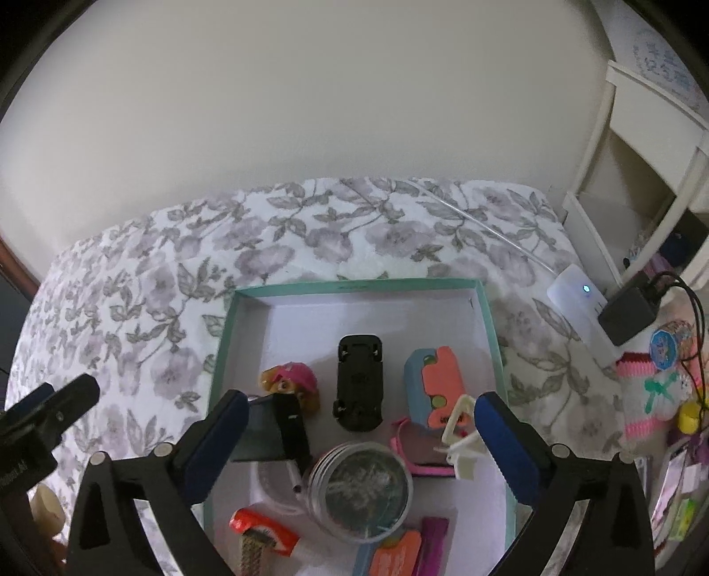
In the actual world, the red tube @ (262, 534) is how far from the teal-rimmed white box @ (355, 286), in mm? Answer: 217mm
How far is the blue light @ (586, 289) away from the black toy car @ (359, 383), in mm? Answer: 251mm
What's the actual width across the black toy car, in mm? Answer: 33mm
